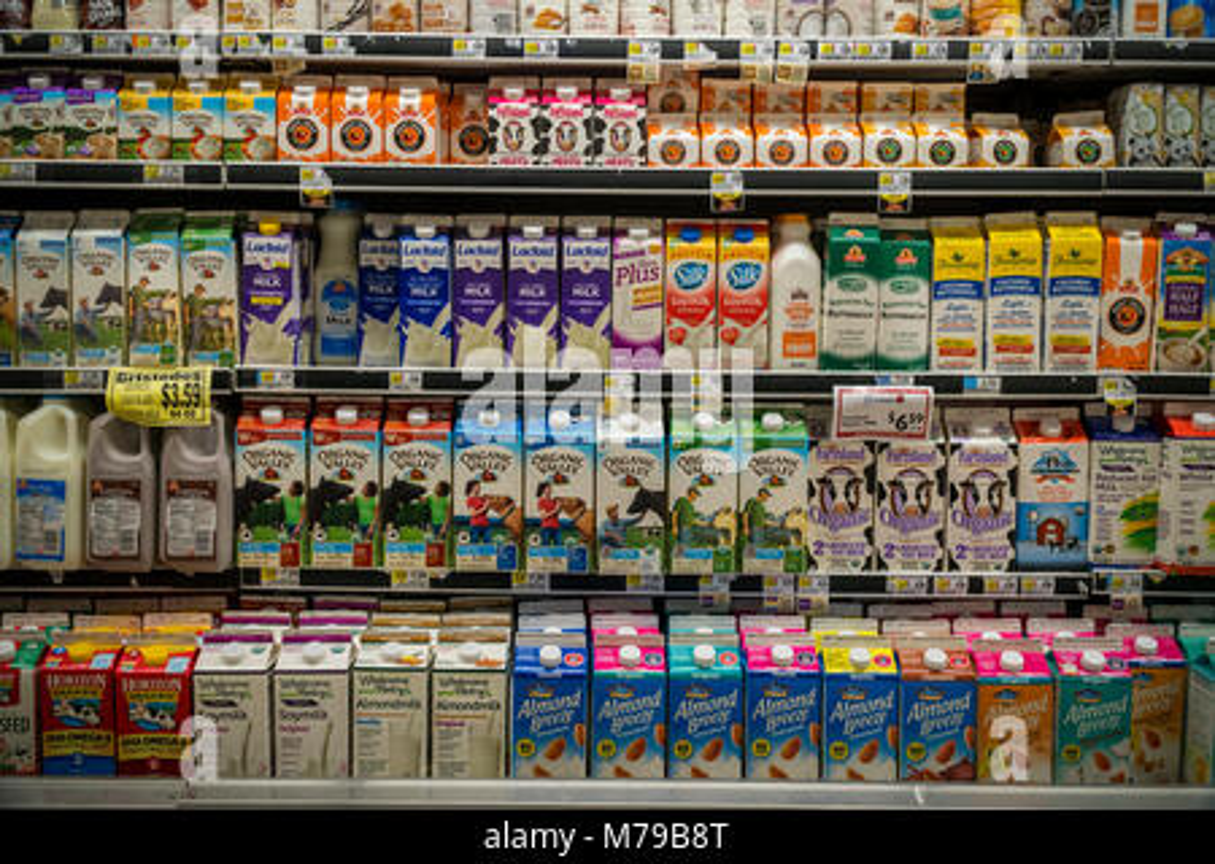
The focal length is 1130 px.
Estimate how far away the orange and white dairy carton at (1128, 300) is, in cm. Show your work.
Edges: (1132, 228), (1125, 372)
Actual size ≈ 37.0 cm
Apparent size = √((1132 - 1125)² + (372 - 228)²) = 144 px
Depth = focal length · actual size / apparent size = 1130 · 37.0 / 144 = 290.3 cm
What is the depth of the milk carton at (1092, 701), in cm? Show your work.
Edges: (1093, 636), (1095, 784)
Actual size ≈ 35.9 cm
Apparent size = √((1095 - 1093)² + (784 - 636)²) = 148 px
Depth = focal length · actual size / apparent size = 1130 · 35.9 / 148 = 274.1 cm
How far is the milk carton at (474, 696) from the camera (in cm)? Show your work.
Edges: (472, 615), (468, 779)
Actual size ≈ 39.4 cm
Apparent size = √((472 - 468)² + (779 - 615)²) = 164 px
Depth = focal length · actual size / apparent size = 1130 · 39.4 / 164 = 271.5 cm
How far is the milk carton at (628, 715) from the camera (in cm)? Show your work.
Edges: (628, 636), (628, 779)
Actual size ≈ 34.4 cm
Apparent size = 779 - 636 = 143 px
Depth = focal length · actual size / apparent size = 1130 · 34.4 / 143 = 271.8 cm
